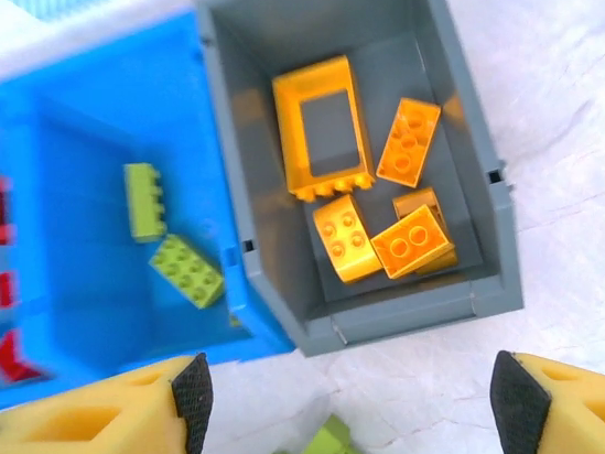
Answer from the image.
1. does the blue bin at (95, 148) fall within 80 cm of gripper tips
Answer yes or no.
yes
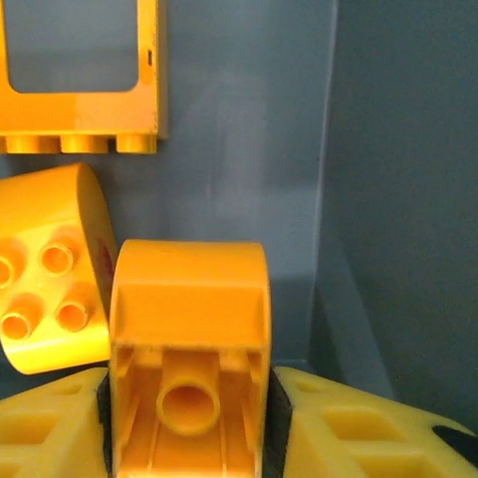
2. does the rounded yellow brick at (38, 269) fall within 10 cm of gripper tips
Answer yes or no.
yes
